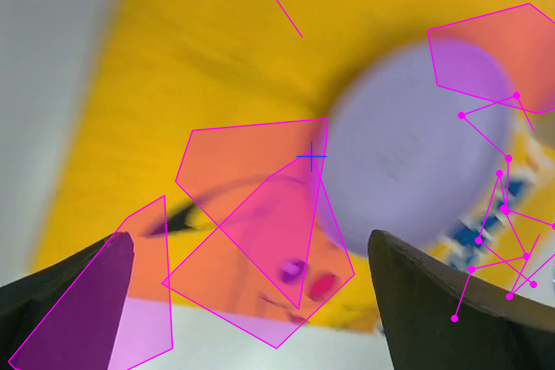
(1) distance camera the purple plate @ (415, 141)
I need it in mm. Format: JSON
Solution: {"result_mm": 352}
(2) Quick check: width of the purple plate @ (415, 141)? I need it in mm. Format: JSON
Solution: {"result_mm": 197}
